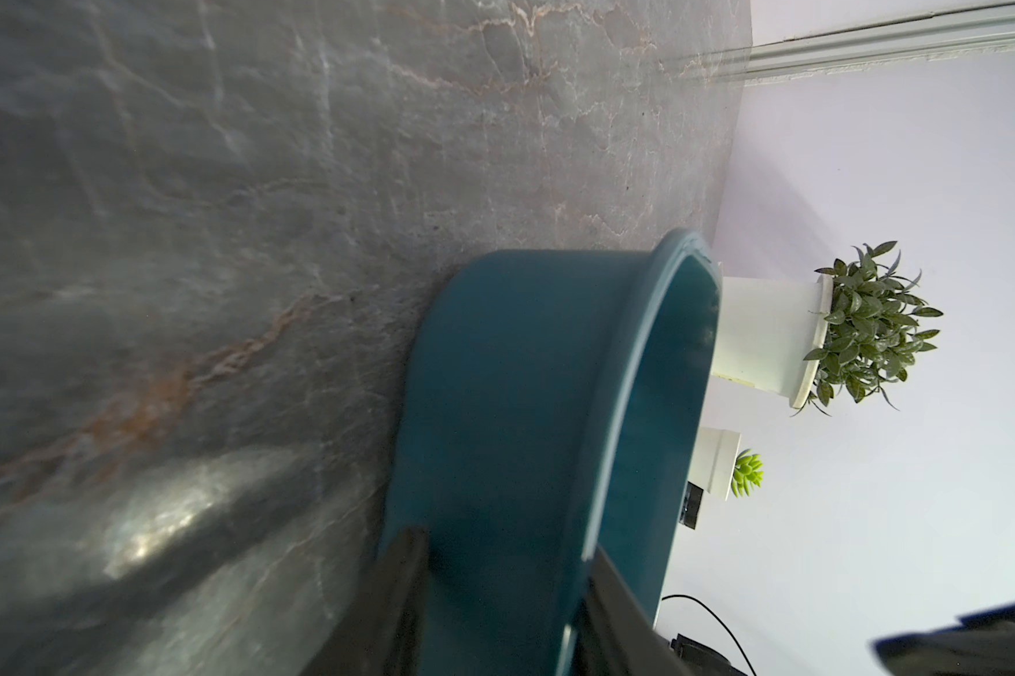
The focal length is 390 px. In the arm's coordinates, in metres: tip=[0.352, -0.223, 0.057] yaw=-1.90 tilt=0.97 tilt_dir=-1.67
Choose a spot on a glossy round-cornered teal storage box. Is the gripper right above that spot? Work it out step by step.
Glossy round-cornered teal storage box: pixel (558, 370)
Spot straight below the gripper: (394, 493)
Error right in the picture ~ 0.010 m
Error up in the picture ~ 0.042 m
Picture right, in the arm's axes = (cos(yaw), sin(yaw)) = (cos(-1.90), sin(-1.90)) = (-0.323, -0.946)
Picture up, in the arm's axes = (-sin(yaw), cos(yaw)) = (0.946, -0.323)
Move = error right * picture right + error up * picture up = 0.010 * (-0.323, -0.946) + 0.042 * (0.946, -0.323) = (0.037, -0.023) m
Goal = tip + move = (0.352, -0.223) + (0.037, -0.023) = (0.389, -0.246) m
Distance to move = sqrt(0.037**2 + (-0.023)**2) = 0.044 m
Lined up (within 0.02 m)? 0.044 >= 0.02, so no
